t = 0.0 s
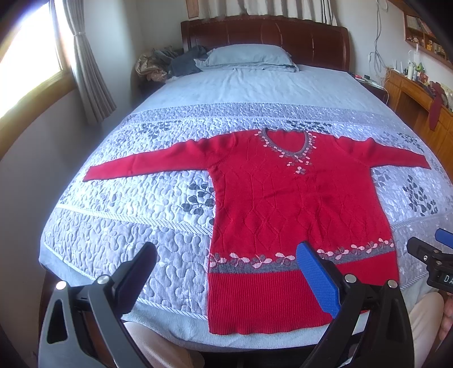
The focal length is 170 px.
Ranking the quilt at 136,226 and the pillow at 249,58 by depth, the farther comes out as the pillow.
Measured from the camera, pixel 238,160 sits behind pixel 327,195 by 11.2 cm.
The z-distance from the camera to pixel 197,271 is 27.0 cm.
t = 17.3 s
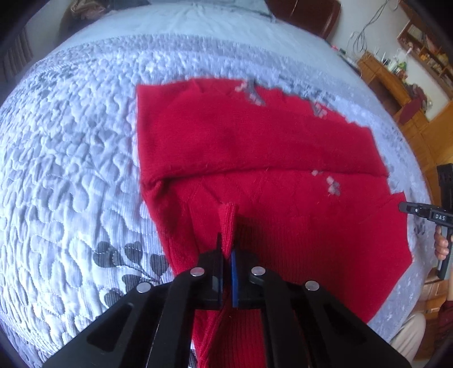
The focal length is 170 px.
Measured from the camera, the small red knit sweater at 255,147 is 18.9 cm away.
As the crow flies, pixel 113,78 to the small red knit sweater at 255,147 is 25.3 cm.
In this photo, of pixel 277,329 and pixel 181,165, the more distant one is pixel 181,165.
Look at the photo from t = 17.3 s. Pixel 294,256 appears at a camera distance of 14.3 cm.
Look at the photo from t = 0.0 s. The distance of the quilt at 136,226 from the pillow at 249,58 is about 146.9 cm.
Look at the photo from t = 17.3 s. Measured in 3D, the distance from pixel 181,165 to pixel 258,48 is 51.3 cm.
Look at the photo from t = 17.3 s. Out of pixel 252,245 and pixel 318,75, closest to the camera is pixel 252,245.
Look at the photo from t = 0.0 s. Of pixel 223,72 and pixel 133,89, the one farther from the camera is pixel 133,89.
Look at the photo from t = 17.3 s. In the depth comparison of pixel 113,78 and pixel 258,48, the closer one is pixel 113,78.
